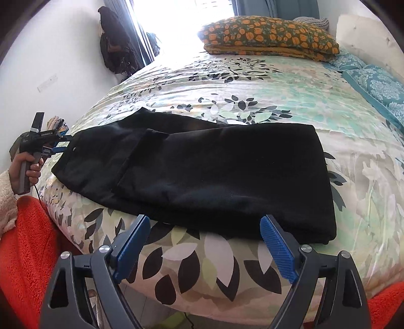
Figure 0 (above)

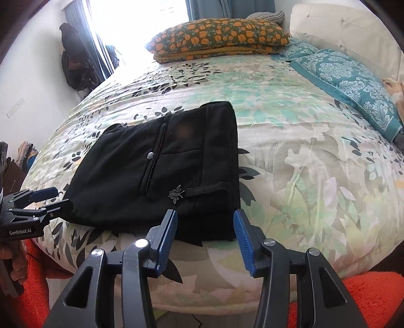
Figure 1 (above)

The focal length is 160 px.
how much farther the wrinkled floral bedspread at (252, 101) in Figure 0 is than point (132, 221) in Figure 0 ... 15.7 cm
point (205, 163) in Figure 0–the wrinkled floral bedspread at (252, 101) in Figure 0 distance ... 24.6 cm
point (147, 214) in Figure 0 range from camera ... 18.5 cm
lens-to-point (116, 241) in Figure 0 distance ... 7.4 cm
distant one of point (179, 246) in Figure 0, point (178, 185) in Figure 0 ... point (178, 185) in Figure 0
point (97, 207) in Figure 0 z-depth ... 21.2 cm
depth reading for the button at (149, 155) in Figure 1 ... 20.2 cm
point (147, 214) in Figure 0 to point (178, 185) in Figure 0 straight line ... 5.6 cm
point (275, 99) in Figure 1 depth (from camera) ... 35.9 cm
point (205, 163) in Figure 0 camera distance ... 20.4 cm
